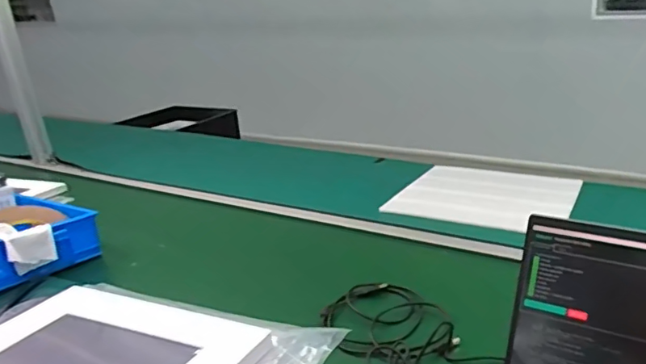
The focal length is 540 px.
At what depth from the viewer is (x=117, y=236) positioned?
1.37 metres

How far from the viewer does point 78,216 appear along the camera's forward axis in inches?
47.00

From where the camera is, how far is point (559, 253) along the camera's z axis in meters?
0.55

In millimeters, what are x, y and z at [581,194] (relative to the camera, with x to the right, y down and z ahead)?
(583, 30, 1132)

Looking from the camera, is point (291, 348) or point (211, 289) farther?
point (211, 289)

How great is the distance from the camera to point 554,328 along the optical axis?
0.55m

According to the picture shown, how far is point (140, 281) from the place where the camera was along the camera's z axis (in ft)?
3.81

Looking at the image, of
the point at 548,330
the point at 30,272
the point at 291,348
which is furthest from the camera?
the point at 30,272

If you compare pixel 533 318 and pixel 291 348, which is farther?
pixel 291 348

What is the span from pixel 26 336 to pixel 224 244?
0.52 metres

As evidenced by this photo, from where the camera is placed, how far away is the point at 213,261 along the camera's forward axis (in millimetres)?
1200

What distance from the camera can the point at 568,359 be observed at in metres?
0.54

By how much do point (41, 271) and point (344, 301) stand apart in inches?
24.11

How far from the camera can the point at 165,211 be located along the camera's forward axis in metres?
1.45

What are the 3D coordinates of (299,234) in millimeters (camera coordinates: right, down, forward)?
(-43, 117, 1202)

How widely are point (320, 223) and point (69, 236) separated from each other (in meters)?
0.49

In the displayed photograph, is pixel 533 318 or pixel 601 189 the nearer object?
pixel 533 318

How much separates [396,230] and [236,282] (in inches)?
14.34

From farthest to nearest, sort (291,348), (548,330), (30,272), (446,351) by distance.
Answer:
(30,272) > (446,351) > (291,348) > (548,330)

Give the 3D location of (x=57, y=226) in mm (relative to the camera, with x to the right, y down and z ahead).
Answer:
(-501, 89, 1149)

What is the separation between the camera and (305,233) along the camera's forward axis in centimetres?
120.0

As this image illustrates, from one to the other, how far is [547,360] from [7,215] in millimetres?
1104

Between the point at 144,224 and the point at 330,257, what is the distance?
1.632 ft
